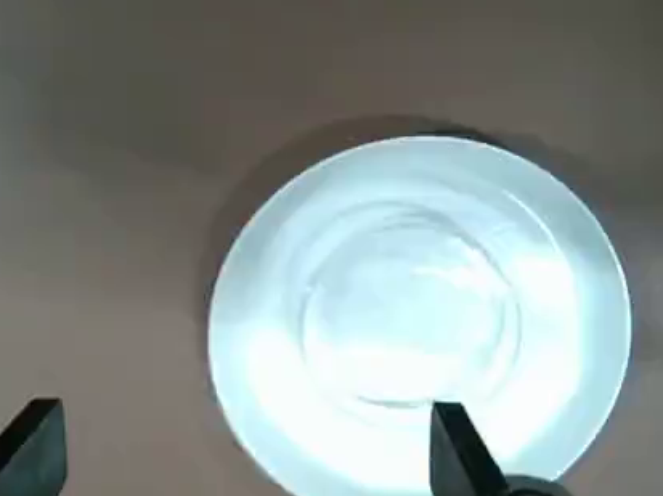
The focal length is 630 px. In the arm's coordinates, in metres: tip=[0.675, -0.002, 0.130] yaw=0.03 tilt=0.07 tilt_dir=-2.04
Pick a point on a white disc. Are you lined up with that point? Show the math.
White disc: at (421, 272)
Spot straight below the gripper: (278, 269)
Gap right in the picture ≈ 0.064 m
Gap up in the picture ≈ -0.002 m
Picture right, in the arm's axes = (cos(yaw), sin(yaw)) = (cos(0.03), sin(0.03)) = (1.000, 0.030)
Picture up, in the arm's axes = (-sin(yaw), cos(yaw)) = (-0.030, 1.000)
Move = gap right × picture right + gap up × picture up = 0.064 × (1.000, 0.030) + (-0.002) × (-0.030, 1.000) = (0.064, 0.000) m
New position = tip + move = (0.675, -0.002) + (0.064, 0.000) = (0.739, -0.002) m
Length of the move = √(0.064² + 0.000²) = 0.064 m
Lined up (within 0.02 m)? 0.064 ≥ 0.02, so no
